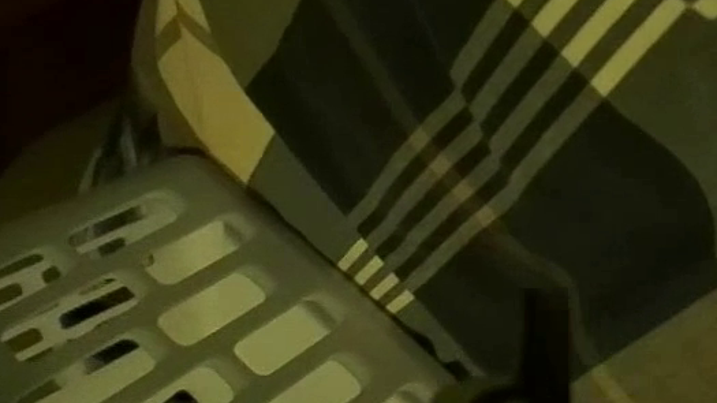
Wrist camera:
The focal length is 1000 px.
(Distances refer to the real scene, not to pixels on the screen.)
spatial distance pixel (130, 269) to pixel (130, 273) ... 2 millimetres
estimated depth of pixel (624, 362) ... 293 millimetres
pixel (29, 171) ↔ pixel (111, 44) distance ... 290 millimetres
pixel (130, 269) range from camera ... 496 millimetres
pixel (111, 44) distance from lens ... 1723 millimetres
